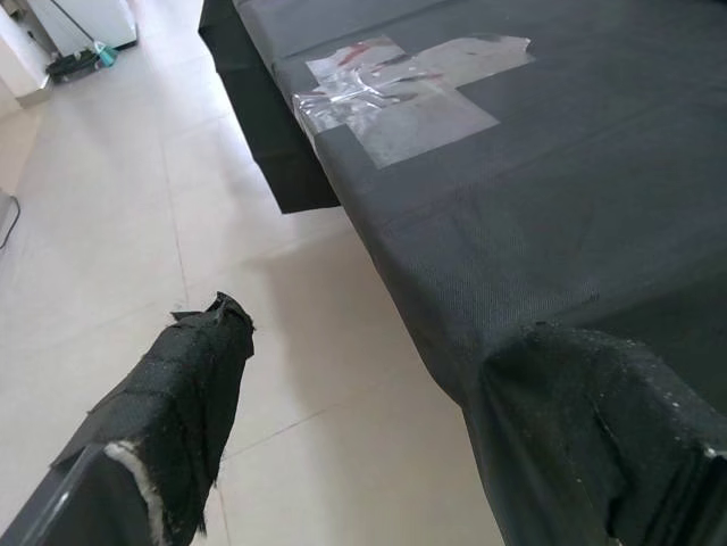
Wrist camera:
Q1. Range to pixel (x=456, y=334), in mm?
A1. about 124 millimeters

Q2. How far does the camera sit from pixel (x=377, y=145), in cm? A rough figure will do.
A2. about 22 centimeters

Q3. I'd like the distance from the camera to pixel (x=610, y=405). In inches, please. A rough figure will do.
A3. about 3 inches

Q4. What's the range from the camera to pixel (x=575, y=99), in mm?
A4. about 203 millimeters

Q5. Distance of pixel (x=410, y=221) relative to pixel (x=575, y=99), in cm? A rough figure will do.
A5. about 10 centimeters

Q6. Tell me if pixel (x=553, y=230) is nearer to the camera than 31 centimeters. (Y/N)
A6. Y

